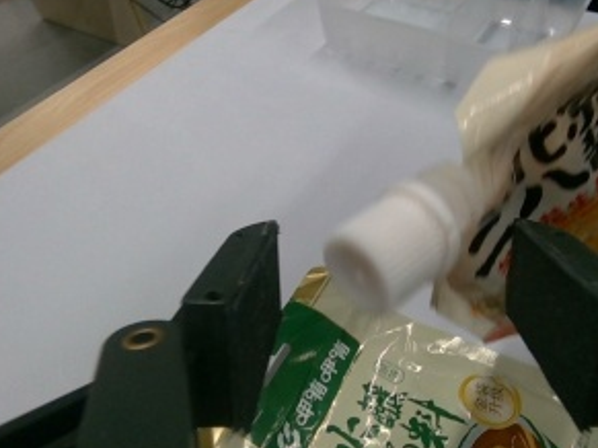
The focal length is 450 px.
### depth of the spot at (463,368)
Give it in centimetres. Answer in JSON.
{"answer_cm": 22.4}

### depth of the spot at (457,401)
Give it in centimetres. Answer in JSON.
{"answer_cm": 21.1}

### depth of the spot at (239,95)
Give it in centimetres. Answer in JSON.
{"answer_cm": 40.7}

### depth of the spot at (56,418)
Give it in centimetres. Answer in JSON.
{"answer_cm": 6.9}

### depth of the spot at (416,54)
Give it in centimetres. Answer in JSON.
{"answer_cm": 38.2}

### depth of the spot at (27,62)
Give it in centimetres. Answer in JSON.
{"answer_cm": 167.2}

